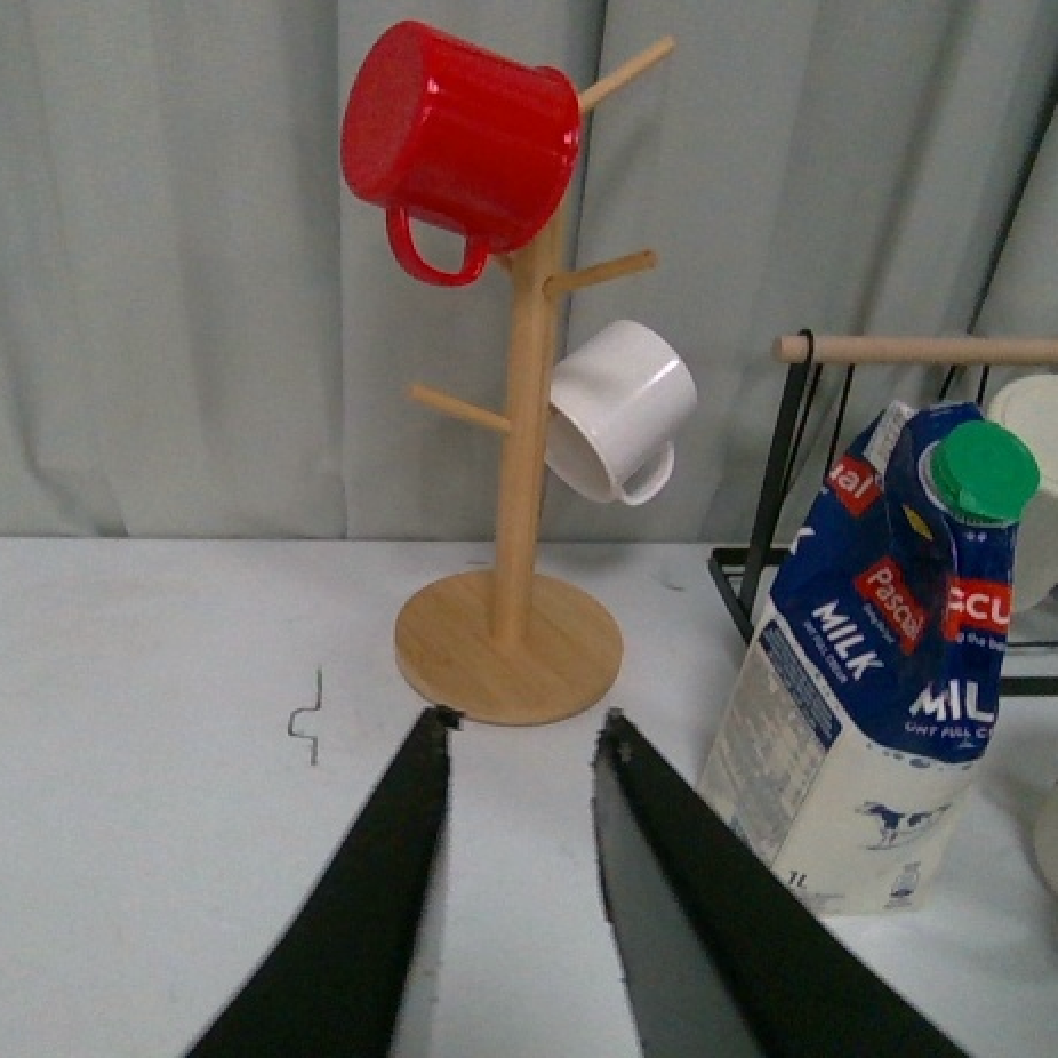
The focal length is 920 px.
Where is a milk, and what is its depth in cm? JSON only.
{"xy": [878, 670], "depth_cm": 31.8}
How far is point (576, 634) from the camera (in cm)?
50.8
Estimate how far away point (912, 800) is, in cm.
31.3
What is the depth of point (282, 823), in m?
0.409
